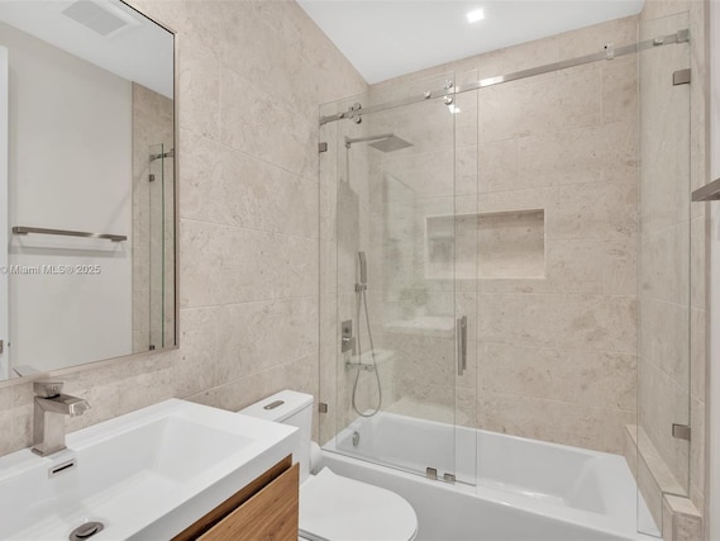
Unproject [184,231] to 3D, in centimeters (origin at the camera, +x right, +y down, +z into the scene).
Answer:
(-60, -13, 129)

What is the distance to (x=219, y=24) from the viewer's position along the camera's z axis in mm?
1439

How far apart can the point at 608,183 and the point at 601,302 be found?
2.14ft

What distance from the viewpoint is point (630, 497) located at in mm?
1800

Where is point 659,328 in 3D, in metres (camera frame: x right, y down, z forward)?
(1.34, 0.26, 1.81)

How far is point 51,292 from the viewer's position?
937mm

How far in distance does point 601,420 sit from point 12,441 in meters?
2.57

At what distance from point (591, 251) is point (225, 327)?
198 cm

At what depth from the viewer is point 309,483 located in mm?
1715

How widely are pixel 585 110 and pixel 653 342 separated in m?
1.29

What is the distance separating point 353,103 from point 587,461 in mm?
2309

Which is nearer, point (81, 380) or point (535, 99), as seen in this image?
point (81, 380)

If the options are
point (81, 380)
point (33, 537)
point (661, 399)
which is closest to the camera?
point (33, 537)

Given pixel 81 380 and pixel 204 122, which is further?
pixel 204 122

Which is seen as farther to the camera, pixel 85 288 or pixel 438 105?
pixel 438 105

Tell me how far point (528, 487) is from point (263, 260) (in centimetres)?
194

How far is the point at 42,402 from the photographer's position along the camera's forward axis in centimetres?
87

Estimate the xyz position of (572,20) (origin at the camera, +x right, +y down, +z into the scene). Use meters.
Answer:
(1.17, -1.38, 2.20)

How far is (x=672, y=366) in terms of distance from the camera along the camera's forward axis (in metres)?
1.65

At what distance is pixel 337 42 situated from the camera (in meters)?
2.30

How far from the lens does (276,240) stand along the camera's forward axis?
1.77 metres

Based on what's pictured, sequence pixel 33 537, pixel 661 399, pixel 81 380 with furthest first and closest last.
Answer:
pixel 661 399 > pixel 81 380 > pixel 33 537

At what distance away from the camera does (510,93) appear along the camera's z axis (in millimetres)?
2414
